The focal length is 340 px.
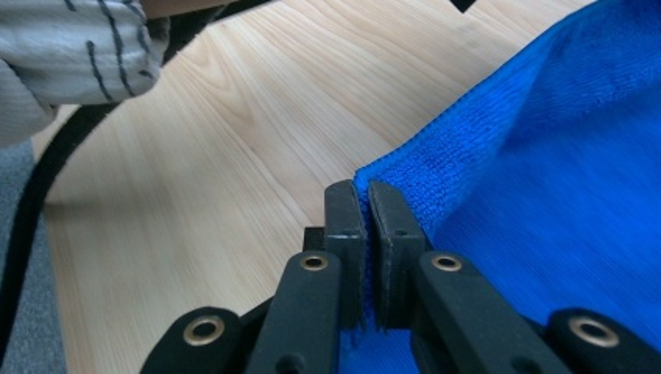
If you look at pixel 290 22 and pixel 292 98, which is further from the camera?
pixel 290 22

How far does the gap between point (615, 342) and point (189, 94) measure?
0.850 ft

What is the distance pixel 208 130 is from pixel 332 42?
125 mm

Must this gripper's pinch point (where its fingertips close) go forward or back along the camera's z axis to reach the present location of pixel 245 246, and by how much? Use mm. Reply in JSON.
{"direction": "forward", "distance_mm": 54}

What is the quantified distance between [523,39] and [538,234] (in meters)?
0.171

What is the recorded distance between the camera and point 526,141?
18.9 cm

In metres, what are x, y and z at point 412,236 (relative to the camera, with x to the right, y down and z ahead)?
(0.018, 0.011, 0.076)

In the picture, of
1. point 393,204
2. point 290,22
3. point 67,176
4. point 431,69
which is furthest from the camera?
point 290,22

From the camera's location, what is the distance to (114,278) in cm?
16.2

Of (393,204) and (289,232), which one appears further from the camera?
(289,232)

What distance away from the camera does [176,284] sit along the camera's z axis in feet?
0.517

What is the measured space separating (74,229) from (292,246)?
0.120 m

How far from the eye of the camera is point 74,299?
157 mm

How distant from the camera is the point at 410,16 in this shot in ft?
0.953

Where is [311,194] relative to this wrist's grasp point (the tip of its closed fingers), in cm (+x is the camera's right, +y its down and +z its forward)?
(-1.9, -0.3, 7.1)

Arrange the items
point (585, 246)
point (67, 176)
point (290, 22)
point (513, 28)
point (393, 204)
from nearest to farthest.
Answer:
point (393, 204) < point (585, 246) < point (67, 176) < point (513, 28) < point (290, 22)

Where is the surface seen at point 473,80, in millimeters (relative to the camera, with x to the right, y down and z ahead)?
(98, -73, 232)

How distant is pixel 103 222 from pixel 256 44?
18.0 cm

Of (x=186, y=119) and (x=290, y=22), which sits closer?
(x=186, y=119)

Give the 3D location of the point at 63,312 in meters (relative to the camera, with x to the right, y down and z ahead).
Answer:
(-0.122, 0.058, 0.153)

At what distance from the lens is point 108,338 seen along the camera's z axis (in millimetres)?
145

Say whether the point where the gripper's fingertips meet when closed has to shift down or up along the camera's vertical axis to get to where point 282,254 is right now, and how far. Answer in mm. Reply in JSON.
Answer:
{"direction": "down", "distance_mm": 26}

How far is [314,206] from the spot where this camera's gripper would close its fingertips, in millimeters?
68

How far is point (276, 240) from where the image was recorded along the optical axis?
16.8 centimetres

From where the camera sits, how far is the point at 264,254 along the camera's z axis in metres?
0.164

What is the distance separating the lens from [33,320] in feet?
0.502

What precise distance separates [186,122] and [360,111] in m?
0.117
